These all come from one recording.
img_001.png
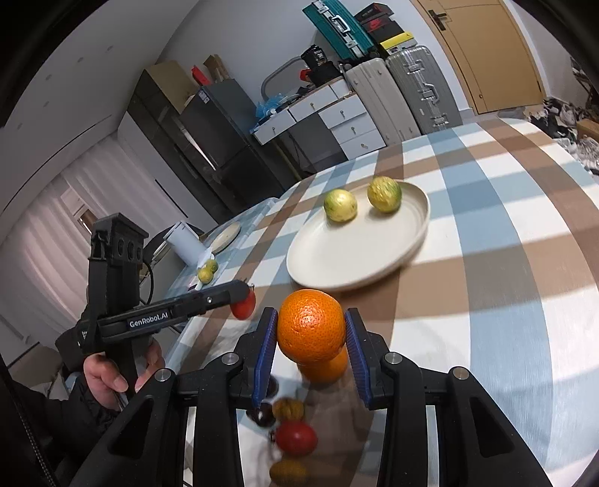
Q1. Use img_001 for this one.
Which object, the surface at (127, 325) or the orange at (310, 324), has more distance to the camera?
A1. the surface at (127, 325)

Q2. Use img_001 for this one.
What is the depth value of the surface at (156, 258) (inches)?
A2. 47 in

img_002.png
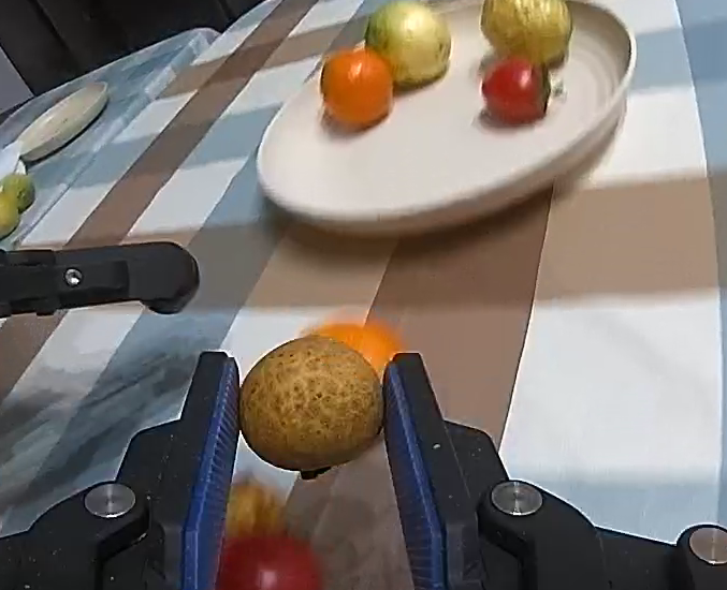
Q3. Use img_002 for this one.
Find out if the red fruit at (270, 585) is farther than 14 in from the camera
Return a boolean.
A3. false

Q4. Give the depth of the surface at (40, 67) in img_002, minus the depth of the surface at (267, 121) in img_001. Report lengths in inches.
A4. 39 in

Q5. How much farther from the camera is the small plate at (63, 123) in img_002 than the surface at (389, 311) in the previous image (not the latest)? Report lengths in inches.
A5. 29 in

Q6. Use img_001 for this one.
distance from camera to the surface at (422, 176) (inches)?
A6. 13 in

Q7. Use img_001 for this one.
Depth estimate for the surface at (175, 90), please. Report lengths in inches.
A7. 69 in

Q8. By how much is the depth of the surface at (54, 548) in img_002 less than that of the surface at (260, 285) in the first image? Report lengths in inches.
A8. 11 in

